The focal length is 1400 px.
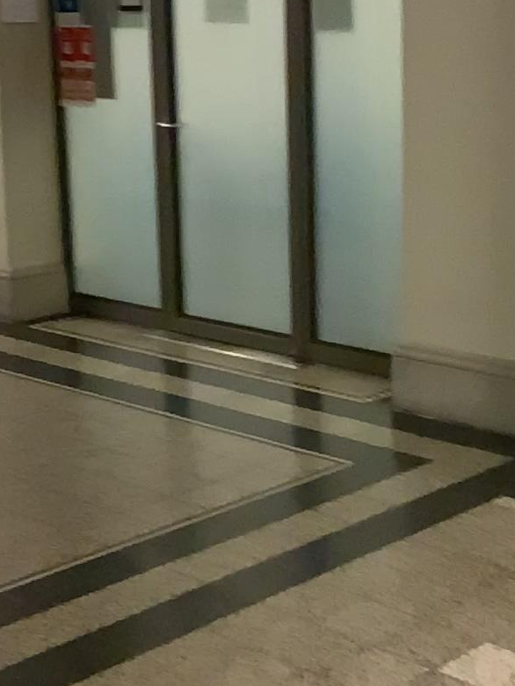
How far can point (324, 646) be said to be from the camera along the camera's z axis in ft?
11.3

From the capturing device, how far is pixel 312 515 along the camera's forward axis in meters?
4.33

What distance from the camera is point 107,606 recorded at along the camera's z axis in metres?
3.71

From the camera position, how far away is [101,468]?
15.7 feet

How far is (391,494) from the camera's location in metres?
4.48
